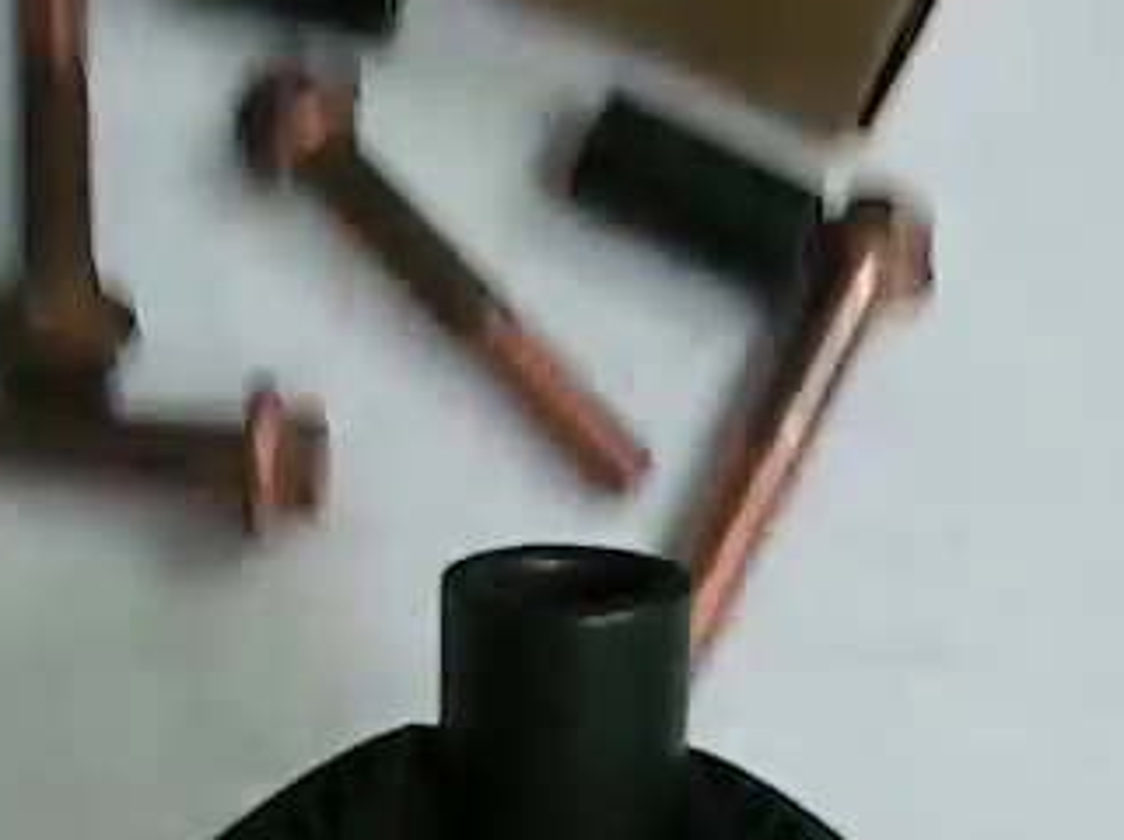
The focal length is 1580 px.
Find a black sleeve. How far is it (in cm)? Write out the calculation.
Position in the image: (562, 775)
Edge pixels: (458, 805), (678, 807)
Size in the image = √((678 - 458)² + (807 - 805)²) = 220 px
Real size ≈ 1.8 cm
Depth = focal length × real size / size in the image = 1580 × 1.8 / 220 = 12.9 cm
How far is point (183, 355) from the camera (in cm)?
21.5
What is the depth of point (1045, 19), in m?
0.261
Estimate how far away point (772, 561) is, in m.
0.218
